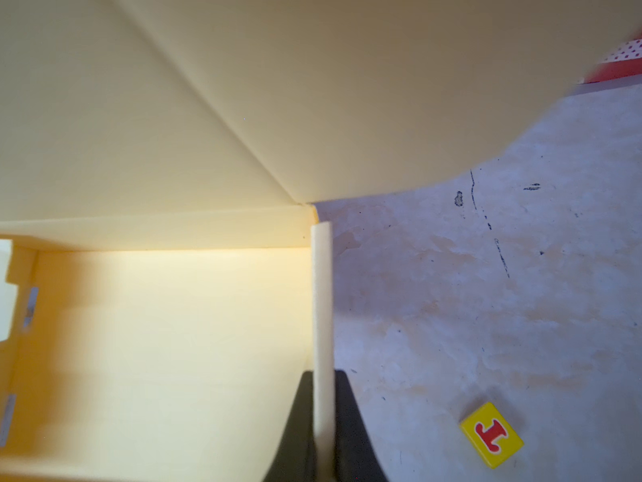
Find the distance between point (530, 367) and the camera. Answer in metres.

Around 0.230 metres

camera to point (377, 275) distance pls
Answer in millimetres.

Around 310 millimetres

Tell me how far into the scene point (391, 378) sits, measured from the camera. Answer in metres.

Around 0.256 metres

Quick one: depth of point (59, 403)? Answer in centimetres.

Around 12.6 centimetres

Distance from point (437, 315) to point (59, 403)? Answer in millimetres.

Around 278 millimetres

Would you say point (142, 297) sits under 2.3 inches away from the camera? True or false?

False

